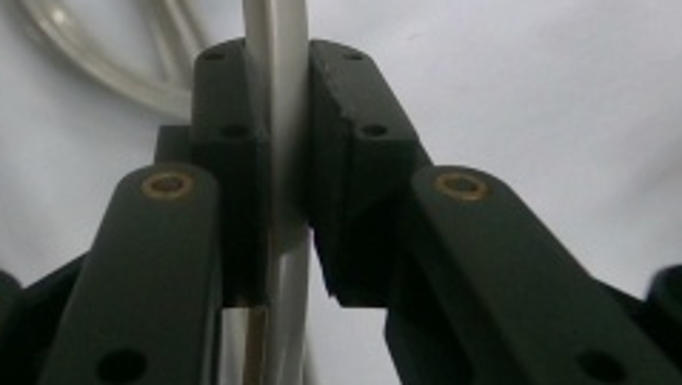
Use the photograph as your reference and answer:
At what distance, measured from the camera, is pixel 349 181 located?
82 mm

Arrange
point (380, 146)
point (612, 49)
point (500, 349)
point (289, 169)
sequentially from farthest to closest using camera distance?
point (612, 49) → point (289, 169) → point (380, 146) → point (500, 349)

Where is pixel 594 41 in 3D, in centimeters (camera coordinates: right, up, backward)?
(10.7, 6.6, -28.2)

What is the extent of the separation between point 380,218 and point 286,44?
0.033 metres

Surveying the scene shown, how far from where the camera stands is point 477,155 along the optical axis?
25.5 centimetres

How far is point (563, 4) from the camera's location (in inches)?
10.87

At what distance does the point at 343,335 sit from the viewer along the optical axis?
229 mm

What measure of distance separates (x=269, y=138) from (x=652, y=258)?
0.241 meters

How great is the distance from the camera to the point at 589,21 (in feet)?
0.923

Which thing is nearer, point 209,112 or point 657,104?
point 209,112

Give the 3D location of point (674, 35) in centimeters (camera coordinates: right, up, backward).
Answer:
(14.8, 7.2, -30.1)

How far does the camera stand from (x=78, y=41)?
17.6 centimetres

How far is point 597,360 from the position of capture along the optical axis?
0.181 feet

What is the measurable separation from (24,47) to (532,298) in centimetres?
18.1

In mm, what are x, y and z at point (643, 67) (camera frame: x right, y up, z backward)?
(131, 56, -292)

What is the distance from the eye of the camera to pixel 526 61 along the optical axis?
0.267m

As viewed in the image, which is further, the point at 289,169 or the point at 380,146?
the point at 289,169

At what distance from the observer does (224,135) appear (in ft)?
0.267

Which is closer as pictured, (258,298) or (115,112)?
(258,298)

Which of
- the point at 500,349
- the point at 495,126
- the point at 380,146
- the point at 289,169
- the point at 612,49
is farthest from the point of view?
the point at 612,49

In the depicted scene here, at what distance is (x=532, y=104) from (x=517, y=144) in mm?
19

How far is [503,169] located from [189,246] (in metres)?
0.212

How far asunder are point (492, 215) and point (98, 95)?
159 mm
